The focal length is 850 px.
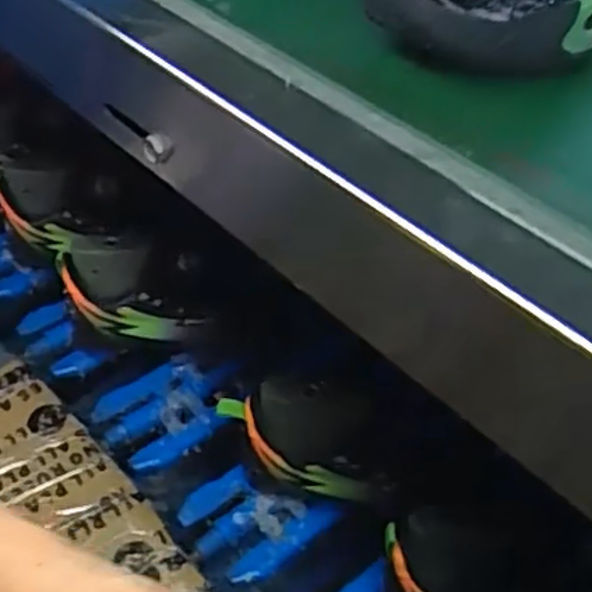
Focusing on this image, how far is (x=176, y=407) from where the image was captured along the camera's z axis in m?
0.785

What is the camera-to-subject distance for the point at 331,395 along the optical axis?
0.633 meters

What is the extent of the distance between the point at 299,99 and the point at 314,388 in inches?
11.40

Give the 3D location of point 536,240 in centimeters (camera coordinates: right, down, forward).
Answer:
(9.3, -2.1, 33.6)

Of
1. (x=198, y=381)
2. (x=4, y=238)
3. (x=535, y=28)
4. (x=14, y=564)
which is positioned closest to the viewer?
(x=14, y=564)

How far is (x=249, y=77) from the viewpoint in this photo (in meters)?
0.415

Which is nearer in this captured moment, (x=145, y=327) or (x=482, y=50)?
(x=482, y=50)

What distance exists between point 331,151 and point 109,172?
0.499m

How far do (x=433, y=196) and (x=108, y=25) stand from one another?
22.0cm

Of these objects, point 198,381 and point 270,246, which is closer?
point 270,246

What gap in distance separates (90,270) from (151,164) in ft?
1.047

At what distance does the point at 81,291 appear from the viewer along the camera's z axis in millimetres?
781

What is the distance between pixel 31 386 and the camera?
749mm

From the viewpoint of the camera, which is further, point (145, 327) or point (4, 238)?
point (4, 238)

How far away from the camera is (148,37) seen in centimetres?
44.6

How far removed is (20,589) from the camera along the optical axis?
28.1cm

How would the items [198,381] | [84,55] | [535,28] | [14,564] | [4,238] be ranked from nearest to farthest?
[14,564] < [535,28] < [84,55] < [198,381] < [4,238]

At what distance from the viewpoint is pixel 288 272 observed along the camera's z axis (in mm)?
430

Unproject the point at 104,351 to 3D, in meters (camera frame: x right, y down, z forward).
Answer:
(-0.191, 0.055, 0.832)

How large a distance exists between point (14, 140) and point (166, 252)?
0.315 metres

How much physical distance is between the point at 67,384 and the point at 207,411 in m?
0.145

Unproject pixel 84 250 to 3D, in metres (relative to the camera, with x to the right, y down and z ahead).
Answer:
(-0.194, -0.042, 0.767)

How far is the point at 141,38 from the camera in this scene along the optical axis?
0.447m
